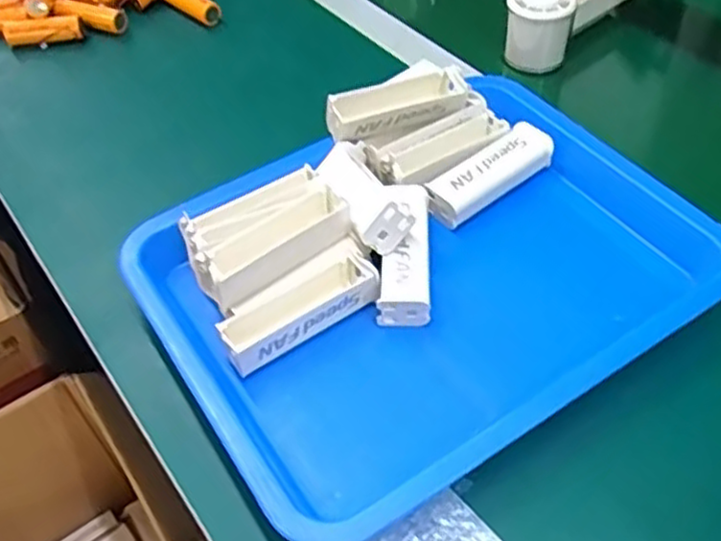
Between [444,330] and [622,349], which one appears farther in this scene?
[444,330]

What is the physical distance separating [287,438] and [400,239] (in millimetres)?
143

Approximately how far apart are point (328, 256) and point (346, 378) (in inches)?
3.25

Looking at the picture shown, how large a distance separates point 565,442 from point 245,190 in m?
0.27

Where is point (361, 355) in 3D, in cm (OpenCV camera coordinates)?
(0.1, 5.3, 45.6)

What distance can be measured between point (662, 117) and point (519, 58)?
0.56m

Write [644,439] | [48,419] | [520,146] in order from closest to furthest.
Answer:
[644,439], [520,146], [48,419]

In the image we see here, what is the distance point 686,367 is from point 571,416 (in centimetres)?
8.1

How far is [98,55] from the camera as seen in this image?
0.70 m

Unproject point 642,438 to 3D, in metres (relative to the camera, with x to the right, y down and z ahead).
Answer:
(0.164, 0.098, 0.425)

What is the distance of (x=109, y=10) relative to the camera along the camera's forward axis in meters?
0.74

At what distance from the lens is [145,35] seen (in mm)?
722

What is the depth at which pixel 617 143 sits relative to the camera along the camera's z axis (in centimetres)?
118.8

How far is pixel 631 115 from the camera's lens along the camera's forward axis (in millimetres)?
1160

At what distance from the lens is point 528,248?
535mm

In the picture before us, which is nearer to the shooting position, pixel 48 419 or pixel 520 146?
pixel 520 146

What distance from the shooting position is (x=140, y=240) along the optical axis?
1.611 feet

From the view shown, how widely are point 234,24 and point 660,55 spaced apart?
67.1cm

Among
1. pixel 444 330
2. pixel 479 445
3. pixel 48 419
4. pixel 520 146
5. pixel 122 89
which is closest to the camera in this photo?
pixel 479 445

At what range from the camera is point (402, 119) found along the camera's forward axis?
1.776 feet

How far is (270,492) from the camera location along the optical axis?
36.4cm

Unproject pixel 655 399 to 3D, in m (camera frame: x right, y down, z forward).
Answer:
(0.175, 0.076, 0.435)

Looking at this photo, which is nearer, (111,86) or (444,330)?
(444,330)
